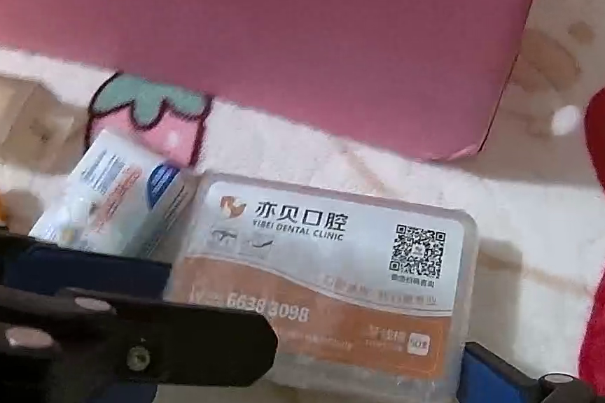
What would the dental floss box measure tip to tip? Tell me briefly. 8.3 cm.
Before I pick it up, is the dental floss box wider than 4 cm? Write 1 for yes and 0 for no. 1
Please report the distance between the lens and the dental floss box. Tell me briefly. Estimated at 13.2 cm.
